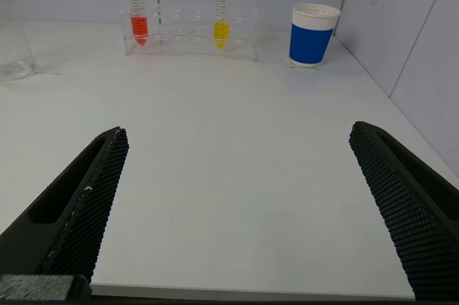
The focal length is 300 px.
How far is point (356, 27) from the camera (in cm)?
56.6
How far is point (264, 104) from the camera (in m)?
0.415
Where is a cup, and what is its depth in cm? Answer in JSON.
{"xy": [315, 16], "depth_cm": 45.4}
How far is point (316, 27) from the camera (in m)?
0.465
